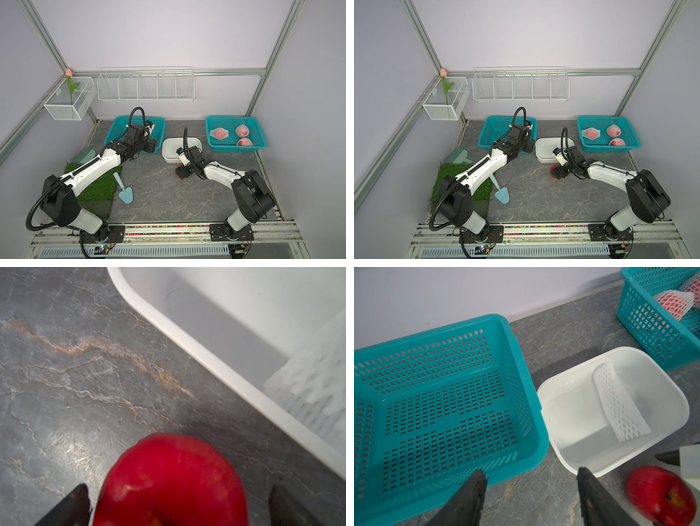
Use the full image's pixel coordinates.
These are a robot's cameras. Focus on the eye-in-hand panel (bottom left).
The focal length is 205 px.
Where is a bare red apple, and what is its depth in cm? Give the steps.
Pixel: (168, 503)
Edge pixels: (98, 500), (246, 500)
Apparent span = 246 - 98 = 148 px
True span ≈ 6.2 cm
Distance from the camera = focal length * true span / apparent span = 205 * 6.2 / 148 = 8.6 cm
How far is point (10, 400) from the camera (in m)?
0.17
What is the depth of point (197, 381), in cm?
14.9
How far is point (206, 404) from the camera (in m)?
0.15
